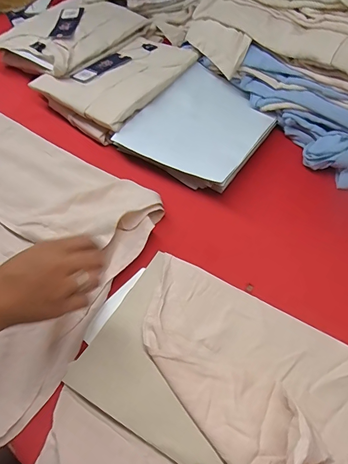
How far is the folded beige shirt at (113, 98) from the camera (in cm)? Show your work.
Endpoints: (95, 140), (191, 48)
Actual size: about 24.9 cm
Size in pixels = sqrt((191 - 95)^2 + (140 - 48)^2) = 133 px
Focal length: about 370 px
Depth = focal length * actual size / size in pixels = 370 * 24.9 / 133 = 69.3 cm
